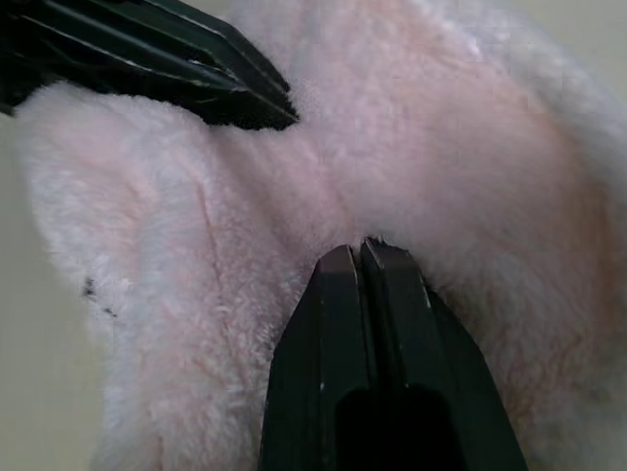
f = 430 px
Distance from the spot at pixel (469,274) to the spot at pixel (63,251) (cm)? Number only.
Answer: 8.0
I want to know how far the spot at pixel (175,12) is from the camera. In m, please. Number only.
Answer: 0.104
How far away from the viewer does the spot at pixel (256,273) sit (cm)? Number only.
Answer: 7.9
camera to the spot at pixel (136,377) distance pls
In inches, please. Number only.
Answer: 2.6
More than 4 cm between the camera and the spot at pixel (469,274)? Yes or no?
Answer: yes
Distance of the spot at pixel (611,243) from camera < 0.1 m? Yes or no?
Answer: yes
